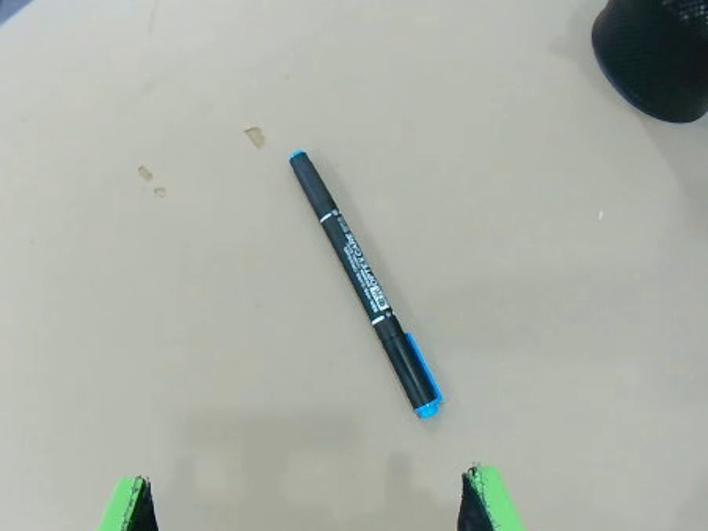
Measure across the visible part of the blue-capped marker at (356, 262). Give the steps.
Physical size ≈ 13.1 cm
Endpoints: (301, 152), (434, 414)
Apparent size = √((434 - 301)² + (414 - 152)²) = 294 px
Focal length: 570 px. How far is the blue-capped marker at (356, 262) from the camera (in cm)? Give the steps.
Distance from the camera = focal length × physical size / apparent size = 570 × 13.1 / 294 = 25.4 cm
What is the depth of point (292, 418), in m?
0.249
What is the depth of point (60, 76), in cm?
28.7
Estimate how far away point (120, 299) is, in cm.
26.6
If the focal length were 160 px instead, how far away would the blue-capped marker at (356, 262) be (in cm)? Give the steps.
Distance from the camera = focal length × physical size / apparent size = 160 × 13.1 / 294 = 7.1 cm
